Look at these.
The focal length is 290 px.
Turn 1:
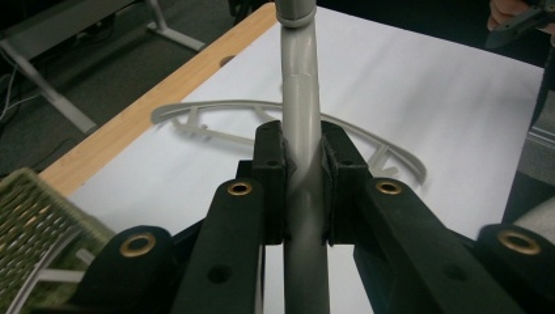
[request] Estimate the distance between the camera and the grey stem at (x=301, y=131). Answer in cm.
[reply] 10.2cm
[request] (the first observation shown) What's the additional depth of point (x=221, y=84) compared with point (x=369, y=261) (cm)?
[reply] 44.8cm
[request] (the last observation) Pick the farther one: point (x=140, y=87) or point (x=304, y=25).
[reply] point (x=140, y=87)
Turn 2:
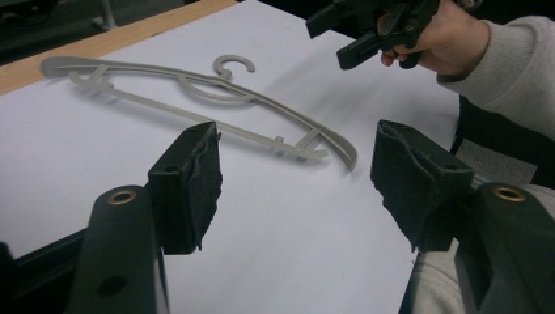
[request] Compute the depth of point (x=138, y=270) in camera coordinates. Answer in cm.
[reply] 5.3cm
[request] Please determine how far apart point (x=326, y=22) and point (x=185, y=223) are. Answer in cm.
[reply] 31.9cm
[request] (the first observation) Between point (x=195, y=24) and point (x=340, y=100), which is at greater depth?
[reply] point (x=195, y=24)
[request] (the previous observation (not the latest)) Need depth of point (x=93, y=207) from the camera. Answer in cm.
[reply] 39.3cm
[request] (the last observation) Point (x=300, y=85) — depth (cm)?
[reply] 44.9cm
